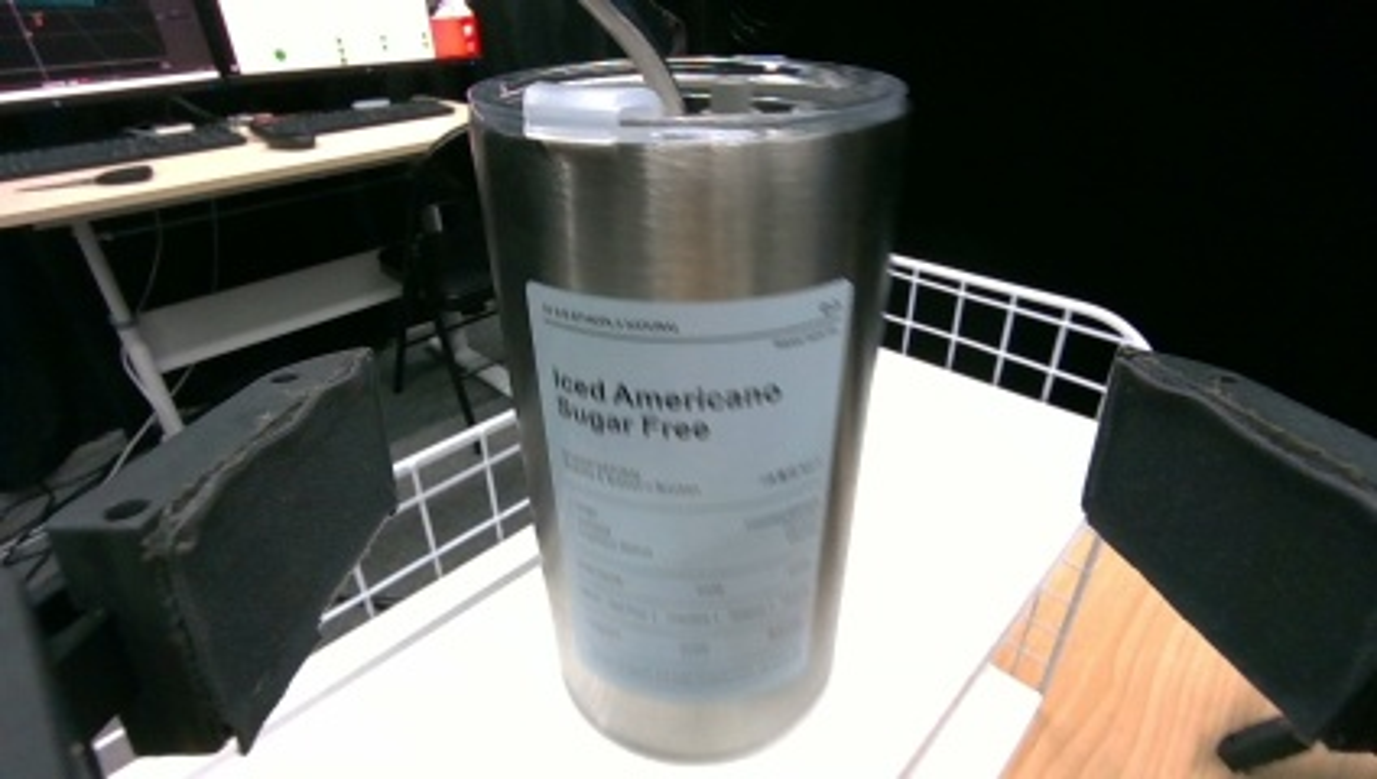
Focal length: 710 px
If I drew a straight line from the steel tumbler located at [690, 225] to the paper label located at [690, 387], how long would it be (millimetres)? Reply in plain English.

It comes to 30mm.

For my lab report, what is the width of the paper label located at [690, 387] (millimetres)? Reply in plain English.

That'd be about 57mm.

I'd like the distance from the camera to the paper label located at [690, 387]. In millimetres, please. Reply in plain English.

The camera is 127mm from the paper label located at [690, 387].

